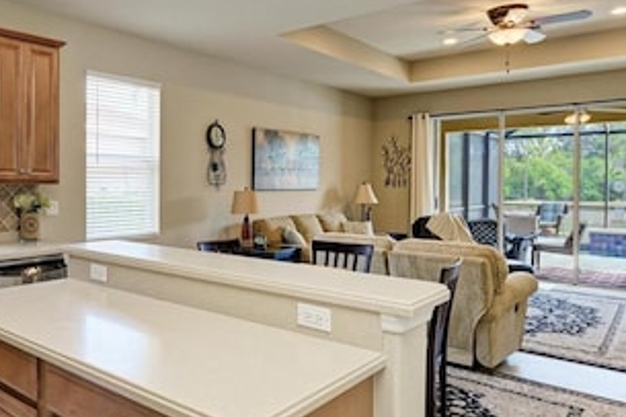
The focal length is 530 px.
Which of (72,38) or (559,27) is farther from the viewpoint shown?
(559,27)

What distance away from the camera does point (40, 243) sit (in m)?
3.93

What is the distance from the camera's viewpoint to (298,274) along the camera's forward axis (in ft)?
6.61

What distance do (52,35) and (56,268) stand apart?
79.1 inches

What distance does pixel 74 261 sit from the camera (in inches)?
101

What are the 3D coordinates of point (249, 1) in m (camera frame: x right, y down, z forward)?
(-0.53, -1.65, 4.16)

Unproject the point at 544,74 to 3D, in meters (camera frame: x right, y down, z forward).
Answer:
(2.89, -1.79, 7.88)

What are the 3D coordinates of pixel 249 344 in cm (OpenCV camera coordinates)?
(-22, 42, 171)

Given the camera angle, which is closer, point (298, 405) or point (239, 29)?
point (298, 405)

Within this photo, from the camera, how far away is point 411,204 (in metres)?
9.14

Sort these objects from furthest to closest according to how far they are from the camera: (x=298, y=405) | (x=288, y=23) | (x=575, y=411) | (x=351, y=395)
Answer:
(x=288, y=23) → (x=575, y=411) → (x=351, y=395) → (x=298, y=405)

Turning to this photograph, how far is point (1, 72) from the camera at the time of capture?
337 centimetres

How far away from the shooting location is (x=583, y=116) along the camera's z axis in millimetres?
7995

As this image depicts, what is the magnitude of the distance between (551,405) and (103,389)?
333 cm

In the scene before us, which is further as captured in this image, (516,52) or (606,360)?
(516,52)

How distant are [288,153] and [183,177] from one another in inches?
80.2

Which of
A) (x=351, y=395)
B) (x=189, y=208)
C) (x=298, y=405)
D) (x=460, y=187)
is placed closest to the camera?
(x=298, y=405)

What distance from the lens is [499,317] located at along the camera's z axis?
14.3ft

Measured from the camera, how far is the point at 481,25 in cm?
624

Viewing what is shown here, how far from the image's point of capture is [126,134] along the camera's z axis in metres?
4.91

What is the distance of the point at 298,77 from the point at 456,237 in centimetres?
296

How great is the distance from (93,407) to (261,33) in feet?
14.2

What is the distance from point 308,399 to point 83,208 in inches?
148
